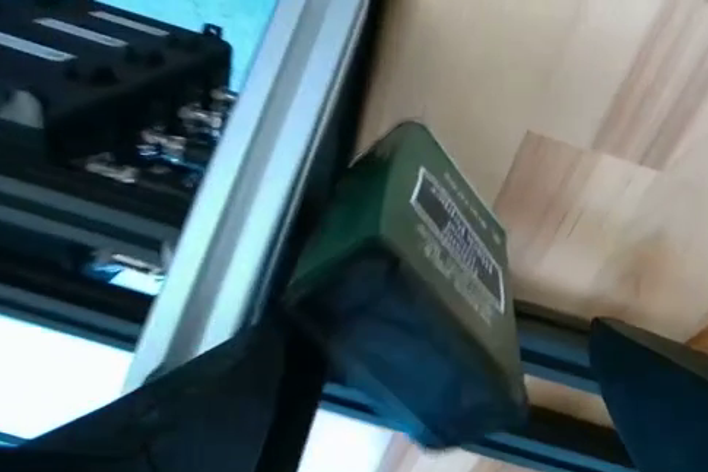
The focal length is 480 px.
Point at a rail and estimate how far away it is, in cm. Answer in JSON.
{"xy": [260, 176], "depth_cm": 10.4}
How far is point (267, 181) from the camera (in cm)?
10.4
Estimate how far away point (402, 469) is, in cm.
25.7
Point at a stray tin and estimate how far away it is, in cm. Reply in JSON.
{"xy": [421, 278], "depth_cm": 9.9}
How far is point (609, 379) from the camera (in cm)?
9.9
